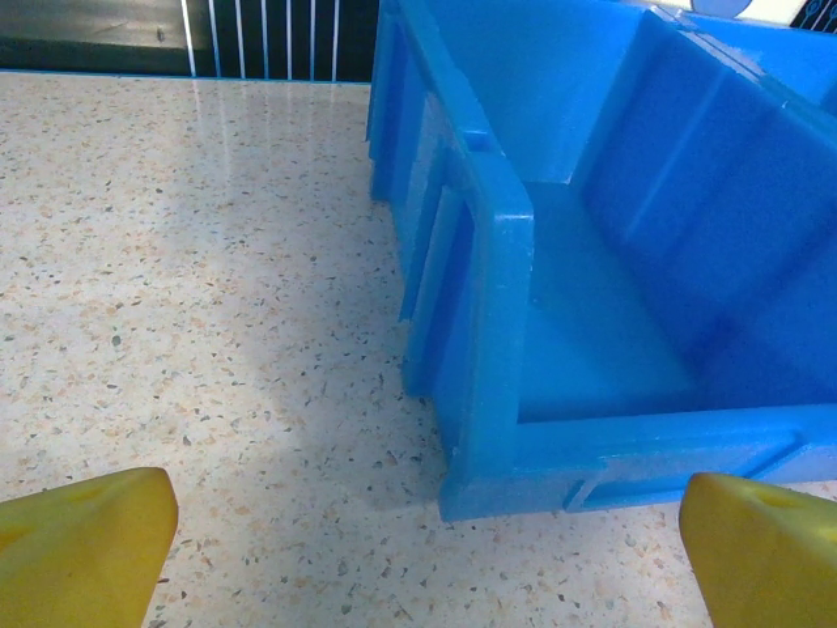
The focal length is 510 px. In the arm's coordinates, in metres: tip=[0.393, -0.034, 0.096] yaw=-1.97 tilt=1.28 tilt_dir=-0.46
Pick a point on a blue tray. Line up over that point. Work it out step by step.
Blue tray: at (606, 175)
Where the gripper would land: (375, 626)
Offset right in the picture ~ 0.120 m
Offset up in the picture ~ 0.240 m
Picture right, in the arm's axes = (cos(yaw), sin(yaw)) = (cos(-1.97), sin(-1.97)) = (-0.389, -0.921)
Picture up, in the arm's axes = (-sin(yaw), cos(yaw)) = (0.921, -0.389)
Move = offset right * picture right + offset up * picture up = 0.120 * (-0.389, -0.921) + 0.240 * (0.921, -0.389) = (0.174, -0.204) m
Goal = tip + move = (0.393, -0.034) + (0.174, -0.204) = (0.567, -0.238) m
Length of the move = sqrt(0.174**2 + (-0.204)**2) = 0.268 m
Lined up before the move (within 0.02 m)? 0.268 >= 0.02, so no
